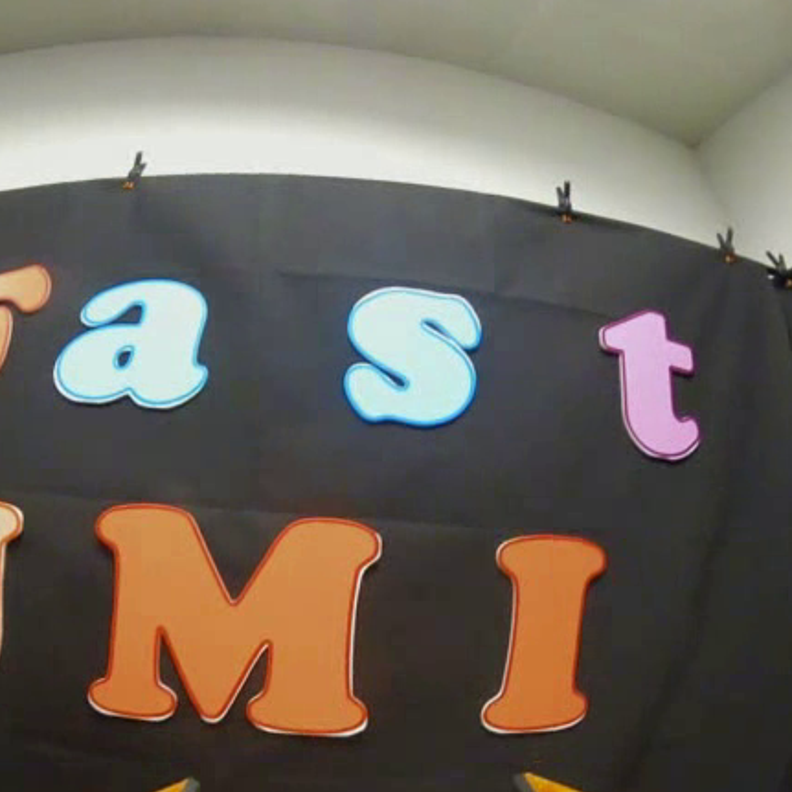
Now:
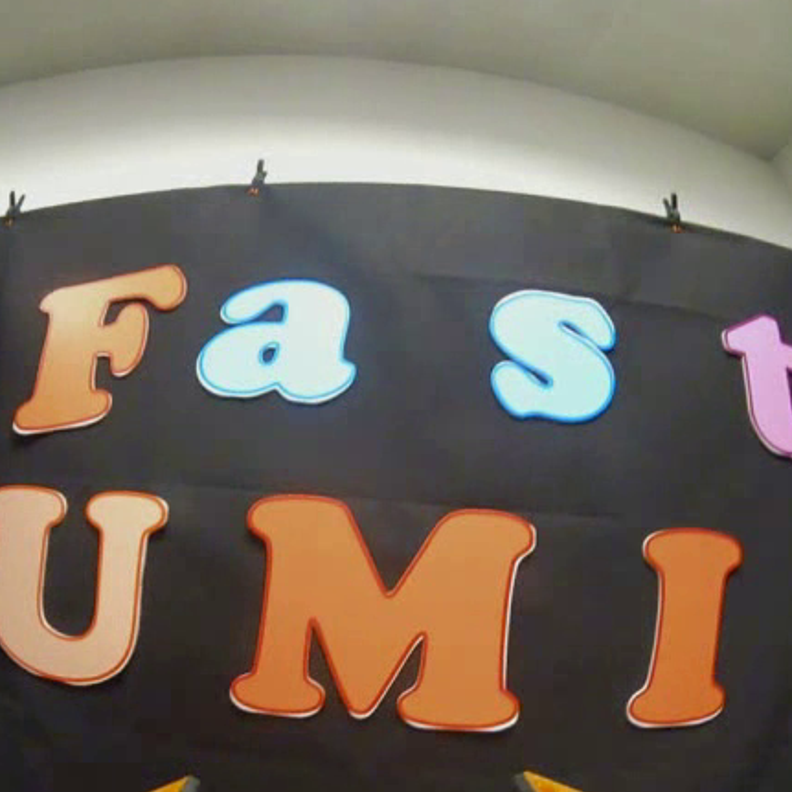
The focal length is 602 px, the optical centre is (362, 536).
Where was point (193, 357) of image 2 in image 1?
[52, 362]
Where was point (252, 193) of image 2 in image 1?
[126, 187]
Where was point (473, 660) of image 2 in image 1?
[319, 667]
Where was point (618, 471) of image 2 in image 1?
[473, 476]
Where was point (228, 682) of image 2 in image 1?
[86, 687]
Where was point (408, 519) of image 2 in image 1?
[252, 526]
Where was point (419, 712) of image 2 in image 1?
[269, 717]
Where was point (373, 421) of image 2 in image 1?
[223, 427]
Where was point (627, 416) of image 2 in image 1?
[487, 419]
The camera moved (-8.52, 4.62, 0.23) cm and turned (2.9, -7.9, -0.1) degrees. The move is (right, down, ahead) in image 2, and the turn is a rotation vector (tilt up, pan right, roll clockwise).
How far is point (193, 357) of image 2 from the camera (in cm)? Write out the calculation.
Match in image 1: (52, 362)
Lens distortion: too large to triangulate
Estimated depth ≈ 76.3 cm
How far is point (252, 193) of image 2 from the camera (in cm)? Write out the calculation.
Match in image 1: (126, 187)
Lens distortion: too large to triangulate
Estimated depth ≈ 81.2 cm
